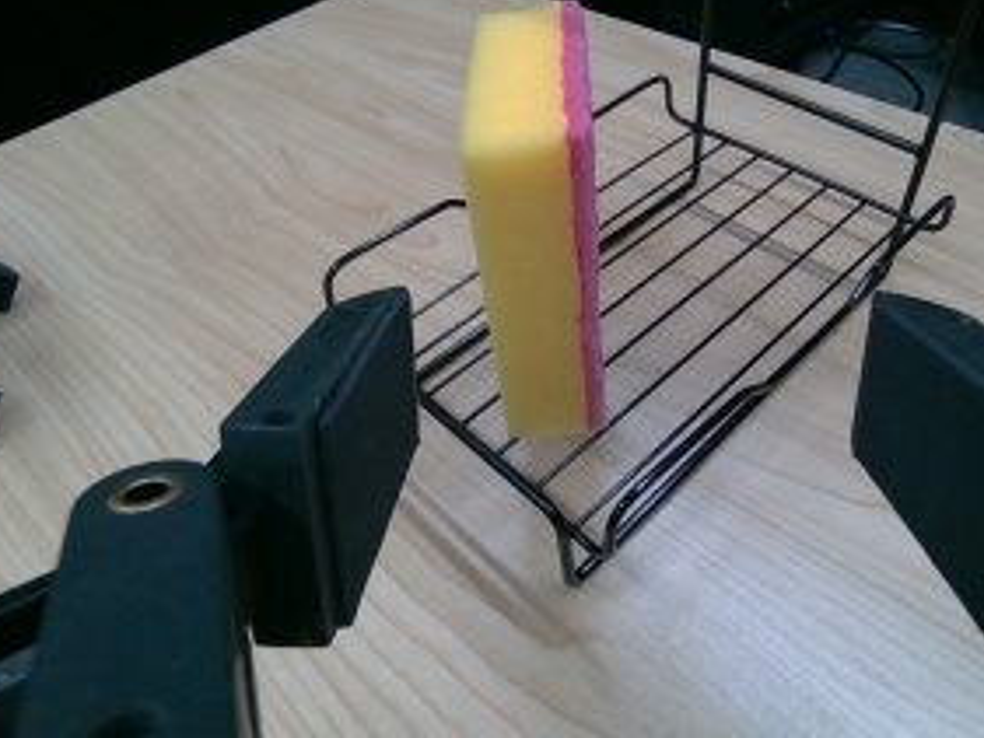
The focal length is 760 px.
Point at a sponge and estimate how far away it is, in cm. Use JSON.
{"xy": [530, 99], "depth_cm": 17.1}
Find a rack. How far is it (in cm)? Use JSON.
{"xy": [751, 246], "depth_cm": 34.8}
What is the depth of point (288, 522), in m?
0.07
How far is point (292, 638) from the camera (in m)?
0.08
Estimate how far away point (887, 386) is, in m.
0.10
